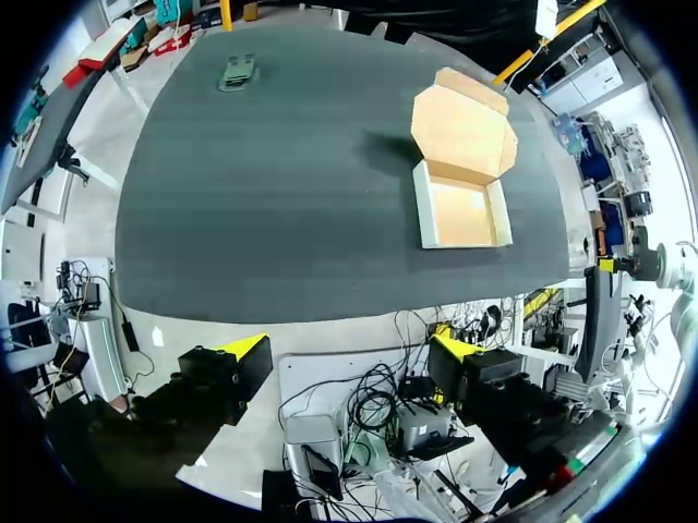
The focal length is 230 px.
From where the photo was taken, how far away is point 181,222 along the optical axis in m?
0.278

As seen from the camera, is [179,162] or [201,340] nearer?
[179,162]

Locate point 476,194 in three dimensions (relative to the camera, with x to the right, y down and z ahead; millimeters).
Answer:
(255, -125, 409)

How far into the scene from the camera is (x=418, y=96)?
11.15 inches

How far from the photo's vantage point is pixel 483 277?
39.6 centimetres

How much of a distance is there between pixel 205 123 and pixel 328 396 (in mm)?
1095

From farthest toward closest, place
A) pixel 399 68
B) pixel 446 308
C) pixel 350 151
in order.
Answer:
pixel 446 308 > pixel 399 68 > pixel 350 151

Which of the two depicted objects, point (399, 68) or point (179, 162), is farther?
point (399, 68)

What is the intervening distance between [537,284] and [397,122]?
0.514 m

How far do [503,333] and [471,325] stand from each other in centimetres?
41.3

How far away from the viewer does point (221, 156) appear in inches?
11.86

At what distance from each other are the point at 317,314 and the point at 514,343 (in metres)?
1.760

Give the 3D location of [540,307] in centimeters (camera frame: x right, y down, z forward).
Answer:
(161.7, 44.5, 143.7)

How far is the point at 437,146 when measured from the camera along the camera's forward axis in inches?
13.00

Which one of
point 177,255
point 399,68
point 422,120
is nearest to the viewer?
point 177,255

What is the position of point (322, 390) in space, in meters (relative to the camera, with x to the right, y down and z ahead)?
(-0.131, 0.619, 0.921)

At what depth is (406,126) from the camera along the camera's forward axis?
1.271ft

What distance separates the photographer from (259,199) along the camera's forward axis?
311mm

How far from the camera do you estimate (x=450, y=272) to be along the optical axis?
0.376 m

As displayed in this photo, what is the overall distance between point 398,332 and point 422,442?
0.597 meters

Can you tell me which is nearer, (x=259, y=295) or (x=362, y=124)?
(x=259, y=295)

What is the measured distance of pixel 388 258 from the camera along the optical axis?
0.349 m

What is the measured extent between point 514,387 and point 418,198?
35.1 cm
